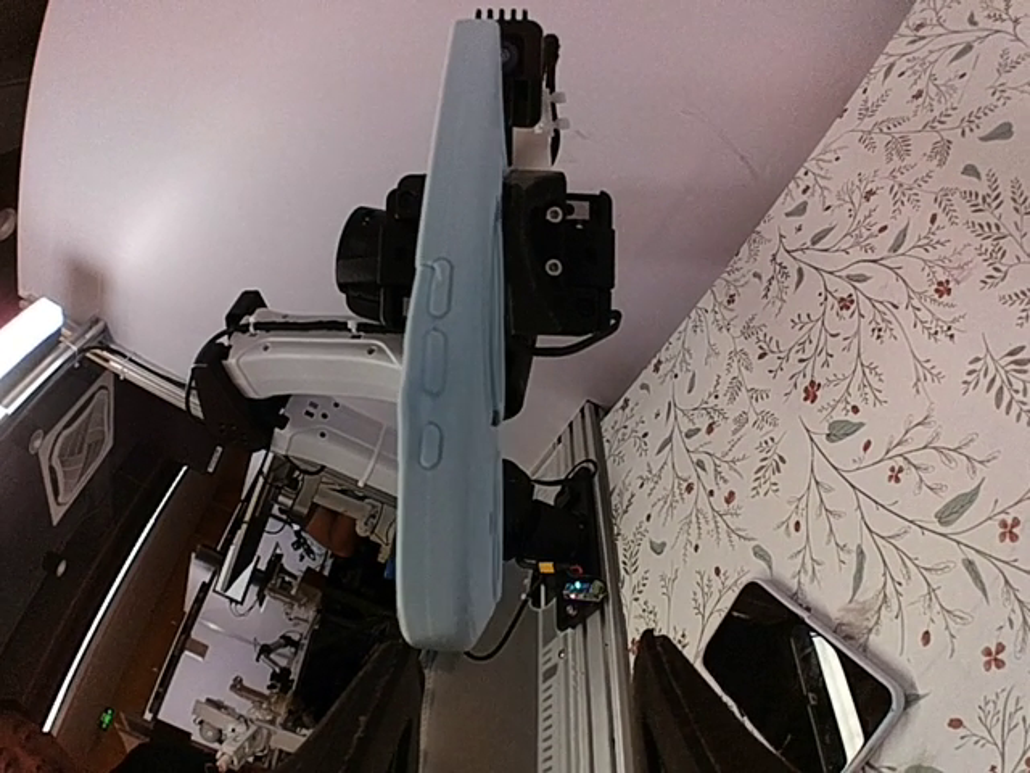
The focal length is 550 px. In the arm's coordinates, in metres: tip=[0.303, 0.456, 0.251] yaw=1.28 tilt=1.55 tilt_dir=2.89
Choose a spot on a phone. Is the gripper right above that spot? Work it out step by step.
Phone: pixel (813, 696)
Going straight down, the gripper lands at: (525, 665)
Error right in the image ≈ -0.066 m (measured parallel to the ground, though from here the point appears right of the landing spot)
Error up in the image ≈ 0.072 m (measured parallel to the ground, though from here the point appears below the landing spot)
Image right, in the arm's axes = (cos(yaw), sin(yaw)) = (cos(1.28), sin(1.28)) = (0.287, 0.958)
Image up, in the arm's axes = (-sin(yaw), cos(yaw)) = (-0.958, 0.287)
Move = error right × image right + error up × image up = -0.066 × (0.287, 0.958) + 0.072 × (-0.958, 0.287) = (-0.088, -0.043) m
Goal = tip + move = (0.303, 0.456) + (-0.088, -0.043) = (0.215, 0.413) m
Distance to move = √((-0.088)² + (-0.043)²) = 0.098 m
Lined up (within 0.02 m)? 0.098 ≥ 0.02, so no
